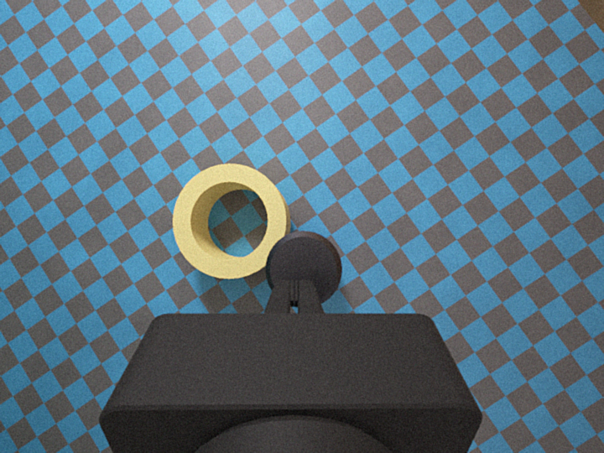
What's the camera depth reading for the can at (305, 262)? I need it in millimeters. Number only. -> 213
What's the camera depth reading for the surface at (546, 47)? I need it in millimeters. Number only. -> 340
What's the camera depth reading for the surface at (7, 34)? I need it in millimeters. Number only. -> 376
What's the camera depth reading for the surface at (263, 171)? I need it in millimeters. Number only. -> 353
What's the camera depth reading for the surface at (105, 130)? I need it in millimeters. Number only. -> 365
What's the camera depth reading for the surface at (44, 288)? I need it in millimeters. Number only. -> 362
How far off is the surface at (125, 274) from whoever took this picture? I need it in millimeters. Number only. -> 357
